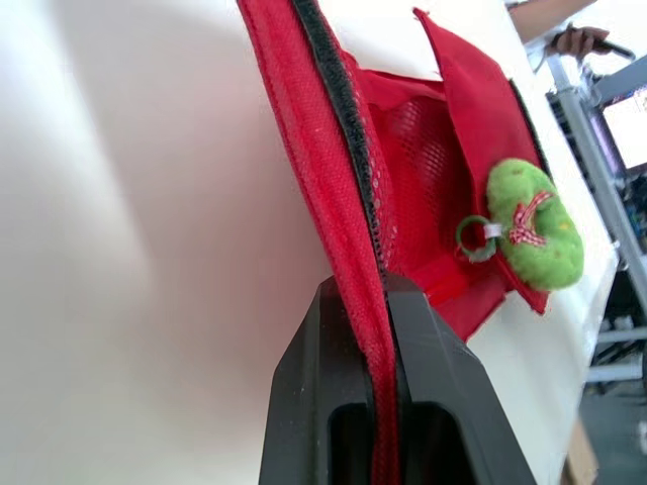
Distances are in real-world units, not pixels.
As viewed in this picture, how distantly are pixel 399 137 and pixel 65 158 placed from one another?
0.465 feet

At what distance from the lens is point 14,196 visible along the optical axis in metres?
0.101

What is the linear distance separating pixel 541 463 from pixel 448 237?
0.178 m

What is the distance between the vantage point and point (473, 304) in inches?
7.94

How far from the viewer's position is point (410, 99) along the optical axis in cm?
20.0

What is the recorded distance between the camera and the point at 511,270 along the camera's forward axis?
19.5cm

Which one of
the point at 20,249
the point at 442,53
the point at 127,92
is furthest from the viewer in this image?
the point at 442,53

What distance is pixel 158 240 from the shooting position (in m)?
0.125

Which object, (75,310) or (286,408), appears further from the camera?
(75,310)

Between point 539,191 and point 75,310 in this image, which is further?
point 539,191

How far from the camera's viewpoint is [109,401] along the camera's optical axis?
10.3cm

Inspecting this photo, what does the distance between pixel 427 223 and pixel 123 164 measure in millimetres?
131

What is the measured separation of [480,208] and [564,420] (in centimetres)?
21.7

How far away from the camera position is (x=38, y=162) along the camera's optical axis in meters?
0.107

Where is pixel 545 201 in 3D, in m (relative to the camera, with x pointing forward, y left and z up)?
(0.200, -0.111, 0.021)

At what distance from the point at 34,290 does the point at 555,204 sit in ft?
0.724

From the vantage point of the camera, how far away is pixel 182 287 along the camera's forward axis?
126 mm

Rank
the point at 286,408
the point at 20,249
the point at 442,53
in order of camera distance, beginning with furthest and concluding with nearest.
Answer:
the point at 442,53
the point at 20,249
the point at 286,408

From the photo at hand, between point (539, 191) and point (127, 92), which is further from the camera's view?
point (539, 191)

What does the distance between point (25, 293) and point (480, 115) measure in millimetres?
198

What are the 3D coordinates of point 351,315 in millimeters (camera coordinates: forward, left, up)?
(64, -4, -12)

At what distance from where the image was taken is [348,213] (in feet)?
0.233

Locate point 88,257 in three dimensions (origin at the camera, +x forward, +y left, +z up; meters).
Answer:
(0.109, 0.066, -0.004)
